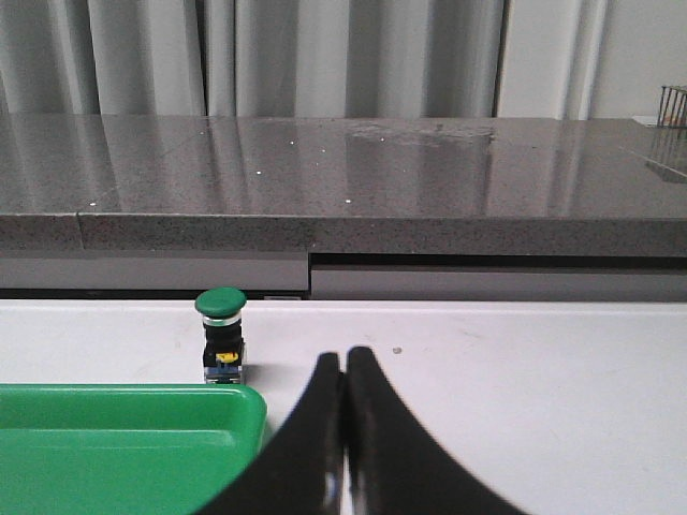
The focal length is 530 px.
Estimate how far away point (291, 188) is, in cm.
61.2
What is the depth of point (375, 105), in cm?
113.3
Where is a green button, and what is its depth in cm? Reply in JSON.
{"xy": [220, 303], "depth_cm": 40.0}
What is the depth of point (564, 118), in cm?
107.5
